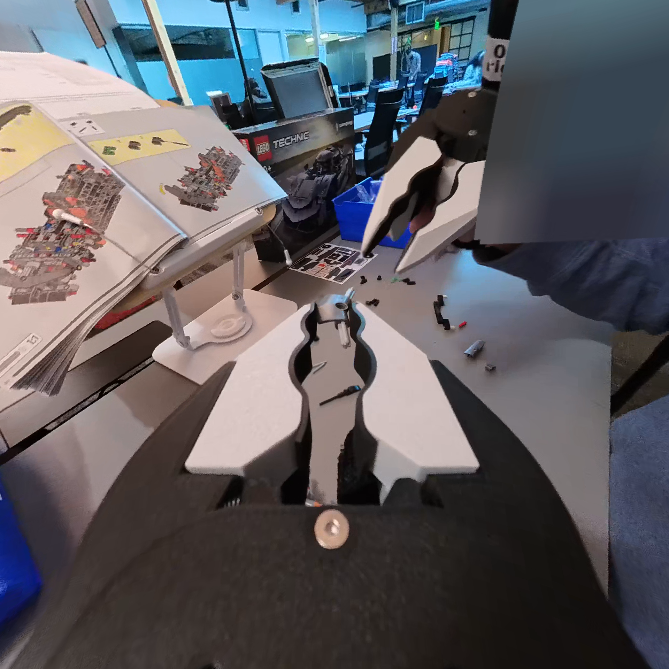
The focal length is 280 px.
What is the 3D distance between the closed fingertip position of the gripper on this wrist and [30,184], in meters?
0.344

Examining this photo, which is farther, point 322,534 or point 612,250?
point 612,250

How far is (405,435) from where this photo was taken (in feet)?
0.229

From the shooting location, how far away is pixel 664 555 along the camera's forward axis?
191mm

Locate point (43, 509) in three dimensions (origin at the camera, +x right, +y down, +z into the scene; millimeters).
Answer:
(-313, 188, 302)

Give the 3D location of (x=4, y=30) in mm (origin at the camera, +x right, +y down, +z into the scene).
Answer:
(-5023, -4631, 4275)

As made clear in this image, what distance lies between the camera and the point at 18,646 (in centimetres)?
22.4

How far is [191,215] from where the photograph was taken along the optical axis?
0.368 meters

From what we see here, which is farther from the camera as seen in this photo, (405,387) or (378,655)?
(405,387)

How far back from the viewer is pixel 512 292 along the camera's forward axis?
505 mm

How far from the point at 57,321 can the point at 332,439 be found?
29.9cm

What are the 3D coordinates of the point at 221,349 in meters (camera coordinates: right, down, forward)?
(-0.187, 0.025, 0.463)

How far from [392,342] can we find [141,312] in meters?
0.637

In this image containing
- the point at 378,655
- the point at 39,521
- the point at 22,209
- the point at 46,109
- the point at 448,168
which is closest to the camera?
the point at 378,655

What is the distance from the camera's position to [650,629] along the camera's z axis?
0.183 meters

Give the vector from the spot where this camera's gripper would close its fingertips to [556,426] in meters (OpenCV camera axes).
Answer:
(0.247, 0.118, 0.162)

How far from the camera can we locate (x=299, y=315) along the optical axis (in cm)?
11.9

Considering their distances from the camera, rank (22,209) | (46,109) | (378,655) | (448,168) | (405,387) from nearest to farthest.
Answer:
(378,655)
(405,387)
(448,168)
(22,209)
(46,109)

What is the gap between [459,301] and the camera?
1.639 feet

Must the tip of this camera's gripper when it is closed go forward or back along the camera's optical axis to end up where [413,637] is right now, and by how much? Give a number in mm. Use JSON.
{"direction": "back", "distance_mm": 113}

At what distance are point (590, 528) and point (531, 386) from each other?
0.154 m

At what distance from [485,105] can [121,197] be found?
0.355m

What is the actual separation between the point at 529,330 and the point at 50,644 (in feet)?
1.701

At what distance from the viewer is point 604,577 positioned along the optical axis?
22.0 cm

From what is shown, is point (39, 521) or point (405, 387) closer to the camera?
point (405, 387)

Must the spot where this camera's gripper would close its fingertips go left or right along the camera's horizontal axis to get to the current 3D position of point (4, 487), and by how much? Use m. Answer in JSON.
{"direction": "left", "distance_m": 0.379}

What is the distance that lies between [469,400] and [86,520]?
40.0 centimetres
